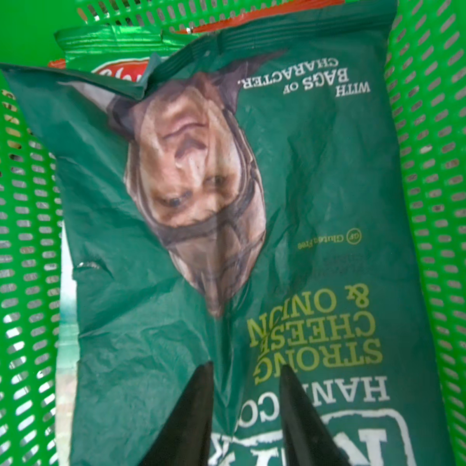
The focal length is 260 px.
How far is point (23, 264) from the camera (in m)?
0.147
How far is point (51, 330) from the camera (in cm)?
15.6
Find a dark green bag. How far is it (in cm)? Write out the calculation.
Position in the image: (228, 172)
Edges: (74, 275), (409, 232)
Apparent size = sqrt((409 - 74)^2 + (275 - 232)^2) = 338 px
Physical size ≈ 17.7 cm
Distance from the camera = focal length * physical size / apparent size = 260 * 17.7 / 338 = 13.6 cm
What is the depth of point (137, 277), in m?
0.134
